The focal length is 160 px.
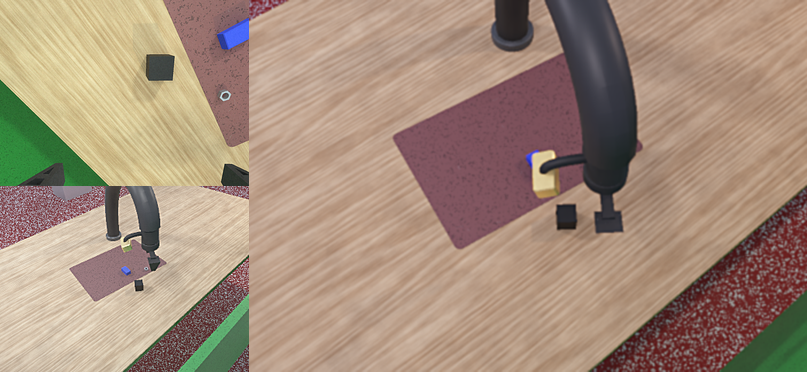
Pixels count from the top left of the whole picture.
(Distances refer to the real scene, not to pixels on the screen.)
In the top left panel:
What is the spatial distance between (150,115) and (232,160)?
191mm

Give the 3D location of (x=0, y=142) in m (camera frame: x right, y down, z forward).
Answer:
(-0.294, 0.119, 0.381)

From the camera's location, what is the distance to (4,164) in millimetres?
358

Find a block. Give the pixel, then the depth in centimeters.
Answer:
(234, 35), 22.2 centimeters

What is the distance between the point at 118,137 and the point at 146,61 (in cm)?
14.7

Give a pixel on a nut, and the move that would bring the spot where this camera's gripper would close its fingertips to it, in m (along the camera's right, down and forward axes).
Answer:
[226,96], offset (0.158, -0.045, 0.164)

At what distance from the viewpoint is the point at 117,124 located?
0.289m

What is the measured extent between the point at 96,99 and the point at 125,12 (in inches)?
5.71

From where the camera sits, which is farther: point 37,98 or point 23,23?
point 37,98

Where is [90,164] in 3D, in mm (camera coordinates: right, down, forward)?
(-67, 143, 317)

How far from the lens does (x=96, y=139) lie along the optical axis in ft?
0.982

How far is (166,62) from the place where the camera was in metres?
0.220

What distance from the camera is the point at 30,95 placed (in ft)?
0.895

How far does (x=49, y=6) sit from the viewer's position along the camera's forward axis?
0.230 metres

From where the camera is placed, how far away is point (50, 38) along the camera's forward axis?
244mm

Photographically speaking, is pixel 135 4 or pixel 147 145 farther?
pixel 147 145

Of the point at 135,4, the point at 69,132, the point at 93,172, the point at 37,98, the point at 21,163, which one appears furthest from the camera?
the point at 93,172

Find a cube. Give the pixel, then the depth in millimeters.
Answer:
(160, 67), 222 millimeters

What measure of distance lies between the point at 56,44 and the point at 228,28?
25.7cm

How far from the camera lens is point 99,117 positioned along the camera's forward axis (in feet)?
0.933
